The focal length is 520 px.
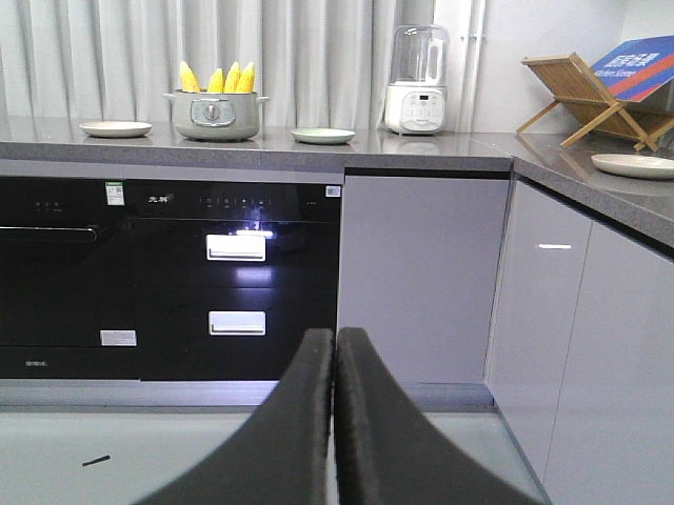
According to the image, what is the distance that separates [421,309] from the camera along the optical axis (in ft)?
5.127

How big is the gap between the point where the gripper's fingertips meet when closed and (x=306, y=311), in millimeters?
1445

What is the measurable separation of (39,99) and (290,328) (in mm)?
1289

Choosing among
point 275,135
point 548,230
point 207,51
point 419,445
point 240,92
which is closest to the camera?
point 419,445

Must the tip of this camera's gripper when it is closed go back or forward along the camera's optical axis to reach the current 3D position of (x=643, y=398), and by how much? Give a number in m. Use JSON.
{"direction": "forward", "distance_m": 0.729}

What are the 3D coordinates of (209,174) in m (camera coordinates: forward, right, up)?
(1.403, -0.359, 0.174)

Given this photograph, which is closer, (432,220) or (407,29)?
(432,220)

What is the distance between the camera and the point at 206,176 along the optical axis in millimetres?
1404

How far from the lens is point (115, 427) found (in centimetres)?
154.1

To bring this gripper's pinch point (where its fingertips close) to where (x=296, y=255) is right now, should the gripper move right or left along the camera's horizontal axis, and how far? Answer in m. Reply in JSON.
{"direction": "left", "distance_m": 0.132}

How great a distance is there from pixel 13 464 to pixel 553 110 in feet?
6.840

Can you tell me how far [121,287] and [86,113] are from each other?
2.699ft

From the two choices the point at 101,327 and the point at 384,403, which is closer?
the point at 384,403

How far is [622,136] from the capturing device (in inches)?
63.37

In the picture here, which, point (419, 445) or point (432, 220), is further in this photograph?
point (432, 220)

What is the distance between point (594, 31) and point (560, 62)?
1.552 ft

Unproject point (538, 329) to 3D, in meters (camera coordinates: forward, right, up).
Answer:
(1.257, 0.468, -0.219)

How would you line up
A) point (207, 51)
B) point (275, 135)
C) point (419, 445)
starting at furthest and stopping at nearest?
point (207, 51) → point (275, 135) → point (419, 445)

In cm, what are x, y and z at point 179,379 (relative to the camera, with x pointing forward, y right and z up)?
(159.8, -49.8, -43.1)

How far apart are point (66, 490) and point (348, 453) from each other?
1512mm

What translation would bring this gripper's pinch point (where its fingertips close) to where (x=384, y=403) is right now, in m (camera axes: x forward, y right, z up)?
(-0.036, 0.007, 0.003)

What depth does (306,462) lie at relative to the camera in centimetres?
6.7

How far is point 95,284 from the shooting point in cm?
148.1

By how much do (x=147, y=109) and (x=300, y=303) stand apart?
985 mm

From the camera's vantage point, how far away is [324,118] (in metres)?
1.978

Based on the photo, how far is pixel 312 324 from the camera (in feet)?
5.130

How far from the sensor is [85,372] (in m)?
1.570
